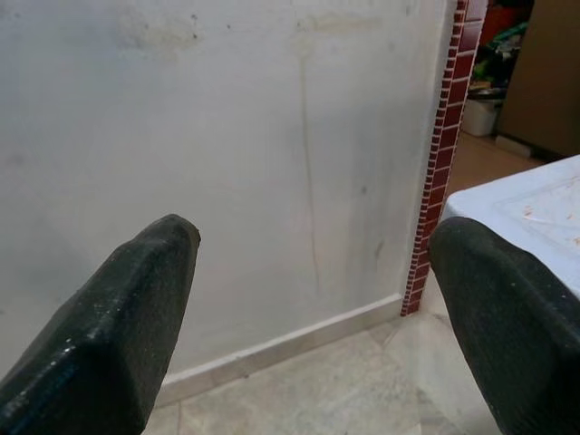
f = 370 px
Question: Say the depth of the spot at pixel <389, 82>. (Unit: mm)
Answer: 742 mm

Question: Could you check if the spot at pixel <370, 295> is closer to the camera than 700 mm? Yes or no?
Answer: no

Question: Along the viewing direction, how far away is the spot at pixel <152, 320>? (Unit: mm)
Answer: 70 mm

Question: The spot at pixel <242, 307> is how far from the camera? (Unit: mm)
Answer: 885 mm

Question: Estimate depth: the spot at pixel <188, 42>. (Unit: mm)
Answer: 572 mm

